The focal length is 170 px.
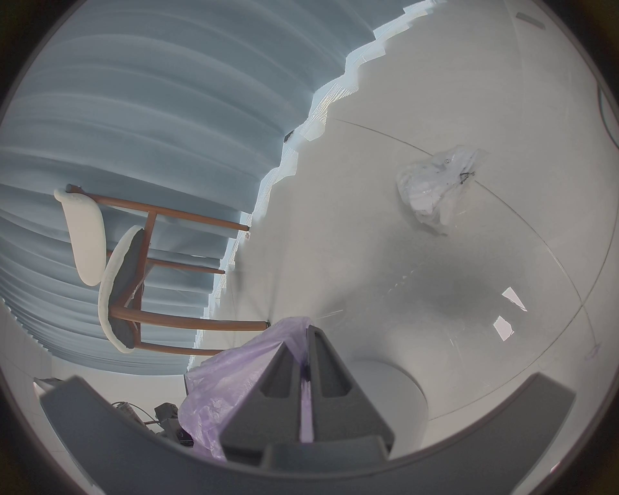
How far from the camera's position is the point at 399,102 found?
10.26 inches

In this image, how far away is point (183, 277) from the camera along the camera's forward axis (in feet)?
2.498

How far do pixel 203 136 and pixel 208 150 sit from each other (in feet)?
0.231

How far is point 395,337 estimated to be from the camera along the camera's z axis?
0.213 m

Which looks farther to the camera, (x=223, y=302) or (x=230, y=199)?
(x=223, y=302)

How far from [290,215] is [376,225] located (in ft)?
0.889

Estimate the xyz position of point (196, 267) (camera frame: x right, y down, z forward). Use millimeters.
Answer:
(-570, 103, 751)

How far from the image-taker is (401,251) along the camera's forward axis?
234 millimetres

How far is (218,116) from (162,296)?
92.8 centimetres

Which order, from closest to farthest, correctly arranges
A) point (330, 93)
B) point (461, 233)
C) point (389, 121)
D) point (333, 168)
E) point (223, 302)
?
1. point (461, 233)
2. point (389, 121)
3. point (333, 168)
4. point (330, 93)
5. point (223, 302)

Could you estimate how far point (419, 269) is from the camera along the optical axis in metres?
0.209

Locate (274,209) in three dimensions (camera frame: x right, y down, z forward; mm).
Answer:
(-117, -127, 558)

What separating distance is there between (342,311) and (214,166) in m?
0.611

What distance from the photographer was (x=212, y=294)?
901mm

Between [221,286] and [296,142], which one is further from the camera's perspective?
[221,286]

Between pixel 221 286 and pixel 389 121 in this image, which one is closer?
pixel 389 121

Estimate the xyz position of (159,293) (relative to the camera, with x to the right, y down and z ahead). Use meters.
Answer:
(-0.818, 0.251, 0.709)

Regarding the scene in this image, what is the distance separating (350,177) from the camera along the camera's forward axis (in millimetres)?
335

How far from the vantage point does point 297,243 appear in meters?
0.426

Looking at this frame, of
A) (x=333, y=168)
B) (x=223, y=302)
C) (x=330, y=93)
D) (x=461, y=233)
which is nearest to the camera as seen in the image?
(x=461, y=233)

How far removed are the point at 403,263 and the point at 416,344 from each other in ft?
0.389

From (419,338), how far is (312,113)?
2.223ft

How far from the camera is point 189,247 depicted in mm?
691
